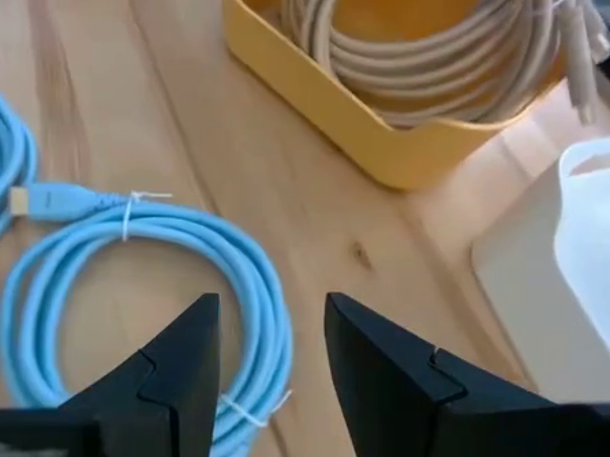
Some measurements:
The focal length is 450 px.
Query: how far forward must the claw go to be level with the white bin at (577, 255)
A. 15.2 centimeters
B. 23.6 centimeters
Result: A
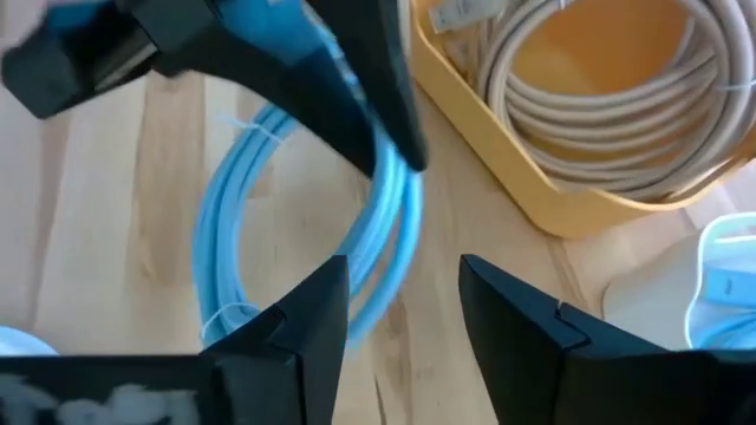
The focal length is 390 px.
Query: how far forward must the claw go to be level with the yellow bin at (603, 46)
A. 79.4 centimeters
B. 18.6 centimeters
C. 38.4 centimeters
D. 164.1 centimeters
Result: B
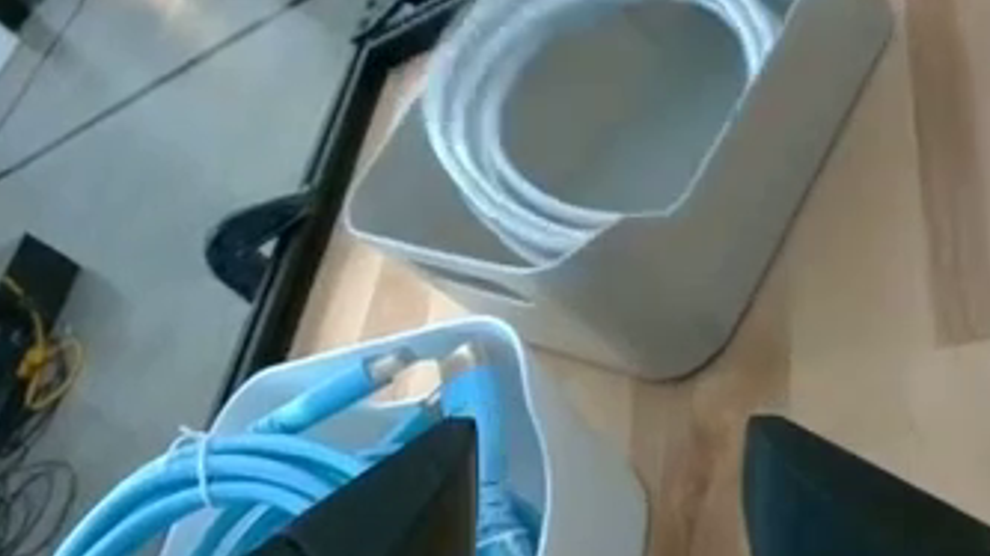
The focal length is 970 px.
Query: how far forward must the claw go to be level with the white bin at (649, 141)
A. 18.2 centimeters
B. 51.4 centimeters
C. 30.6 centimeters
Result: C
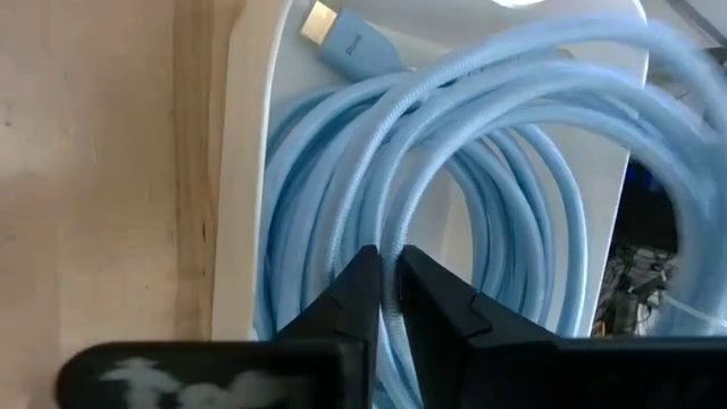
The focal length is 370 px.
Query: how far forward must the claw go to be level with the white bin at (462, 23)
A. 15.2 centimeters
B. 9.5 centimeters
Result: B
